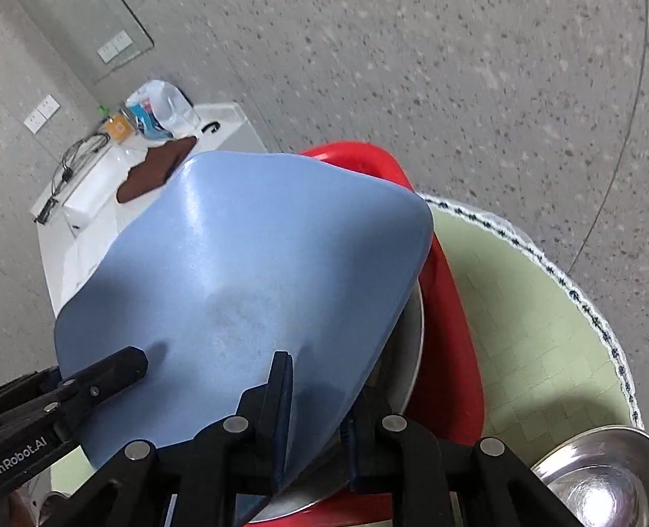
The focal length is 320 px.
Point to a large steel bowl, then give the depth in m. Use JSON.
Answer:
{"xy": [412, 347], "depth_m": 0.114}

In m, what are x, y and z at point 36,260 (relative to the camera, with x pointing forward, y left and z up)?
(1.001, 1.267, 0.036)

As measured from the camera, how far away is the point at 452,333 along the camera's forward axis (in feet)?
0.373

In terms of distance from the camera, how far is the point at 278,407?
87 mm

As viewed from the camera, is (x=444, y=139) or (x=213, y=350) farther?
(x=444, y=139)

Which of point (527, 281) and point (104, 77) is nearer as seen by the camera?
point (527, 281)

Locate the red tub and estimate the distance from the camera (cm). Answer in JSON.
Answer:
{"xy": [446, 331], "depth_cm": 11.5}

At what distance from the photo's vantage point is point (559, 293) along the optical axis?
0.168 metres

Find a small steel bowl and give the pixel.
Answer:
(614, 495)

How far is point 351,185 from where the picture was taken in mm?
151

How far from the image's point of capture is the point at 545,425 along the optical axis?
0.442 ft

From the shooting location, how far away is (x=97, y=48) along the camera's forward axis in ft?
1.941

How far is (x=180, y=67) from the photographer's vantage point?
52.8cm

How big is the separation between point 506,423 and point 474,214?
14.6 cm

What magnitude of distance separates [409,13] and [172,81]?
22.90 inches

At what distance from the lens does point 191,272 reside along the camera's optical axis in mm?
184

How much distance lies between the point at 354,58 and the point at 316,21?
6.6cm

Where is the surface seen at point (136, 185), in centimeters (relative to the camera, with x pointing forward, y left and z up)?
(58.7, 39.6, 17.3)

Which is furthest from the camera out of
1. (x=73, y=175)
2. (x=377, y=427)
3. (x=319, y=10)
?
(x=73, y=175)

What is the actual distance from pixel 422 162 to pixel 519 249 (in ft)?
0.856
